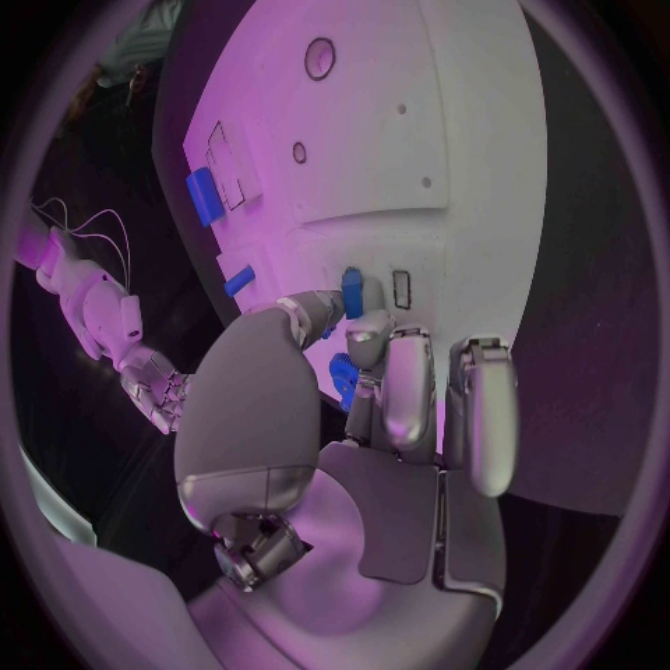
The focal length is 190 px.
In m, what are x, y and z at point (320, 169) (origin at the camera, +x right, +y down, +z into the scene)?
(-0.012, -0.086, 0.105)

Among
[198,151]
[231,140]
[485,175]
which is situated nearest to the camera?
[485,175]

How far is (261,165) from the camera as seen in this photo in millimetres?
136

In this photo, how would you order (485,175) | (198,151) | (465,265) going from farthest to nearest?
(198,151), (465,265), (485,175)

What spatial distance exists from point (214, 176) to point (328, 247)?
6.75 inches

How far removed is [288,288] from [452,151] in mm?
183

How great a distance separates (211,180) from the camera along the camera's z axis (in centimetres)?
17.2

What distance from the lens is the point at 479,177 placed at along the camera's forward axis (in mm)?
64

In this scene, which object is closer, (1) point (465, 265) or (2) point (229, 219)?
(1) point (465, 265)

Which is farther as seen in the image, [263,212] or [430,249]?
[263,212]

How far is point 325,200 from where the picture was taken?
0.380 feet

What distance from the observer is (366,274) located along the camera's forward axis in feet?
0.435

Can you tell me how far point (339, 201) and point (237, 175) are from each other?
0.103 m

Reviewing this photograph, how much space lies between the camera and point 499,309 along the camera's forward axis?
90 millimetres

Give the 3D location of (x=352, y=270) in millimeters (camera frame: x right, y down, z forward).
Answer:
(10, -37, 133)

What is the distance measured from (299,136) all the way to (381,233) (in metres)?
0.077

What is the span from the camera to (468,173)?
0.067 metres

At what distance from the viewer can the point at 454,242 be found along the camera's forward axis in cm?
8.9

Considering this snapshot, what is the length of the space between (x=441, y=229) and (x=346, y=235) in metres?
0.064

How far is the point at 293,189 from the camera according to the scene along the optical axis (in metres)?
0.125

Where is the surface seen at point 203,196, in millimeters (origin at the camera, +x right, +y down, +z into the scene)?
(-162, -134, 171)

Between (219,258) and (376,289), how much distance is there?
0.257 meters
